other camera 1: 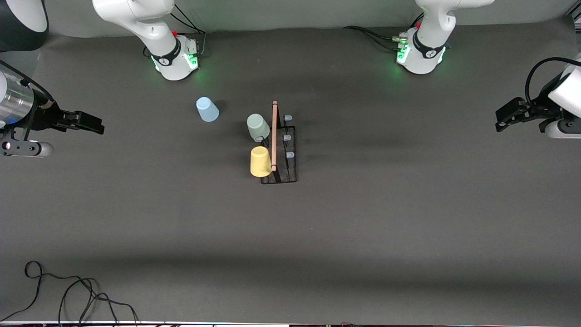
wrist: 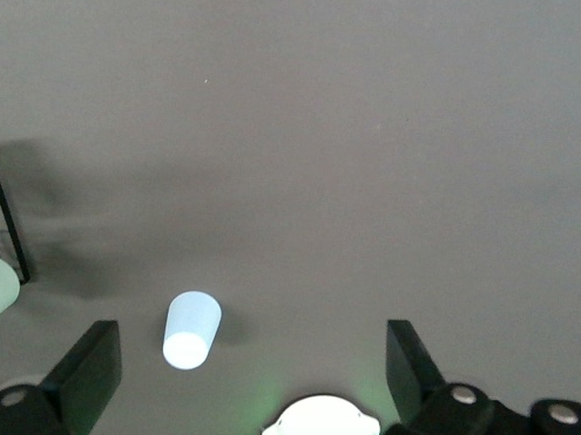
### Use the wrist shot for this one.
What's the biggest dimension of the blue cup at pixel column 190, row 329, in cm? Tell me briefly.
Tip to tip, the blue cup at pixel column 190, row 329 measures about 10.4 cm.

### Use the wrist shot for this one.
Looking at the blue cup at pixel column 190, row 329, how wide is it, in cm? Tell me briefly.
The width of the blue cup at pixel column 190, row 329 is 6.7 cm.

